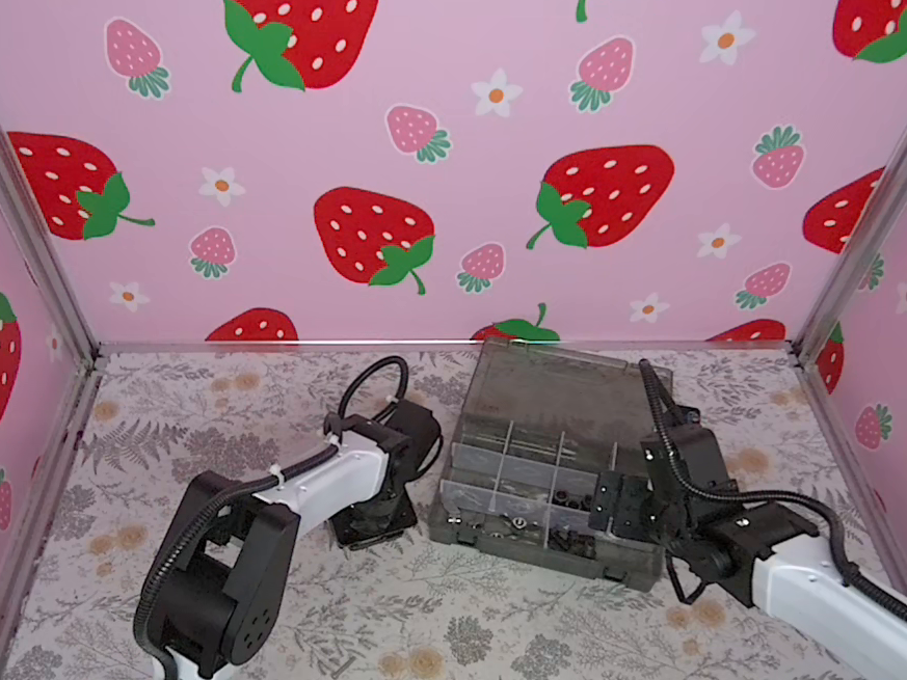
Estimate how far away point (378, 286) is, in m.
1.185
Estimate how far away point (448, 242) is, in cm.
113.1
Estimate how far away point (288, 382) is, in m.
1.190
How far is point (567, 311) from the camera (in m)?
1.226
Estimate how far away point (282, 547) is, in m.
0.570
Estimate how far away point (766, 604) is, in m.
0.593
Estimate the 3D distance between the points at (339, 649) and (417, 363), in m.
0.483
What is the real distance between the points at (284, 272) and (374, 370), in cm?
30.9
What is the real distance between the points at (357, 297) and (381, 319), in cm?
6.0
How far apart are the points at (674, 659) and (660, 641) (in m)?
0.027
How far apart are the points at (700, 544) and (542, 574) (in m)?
0.355
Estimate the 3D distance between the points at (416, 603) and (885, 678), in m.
0.547
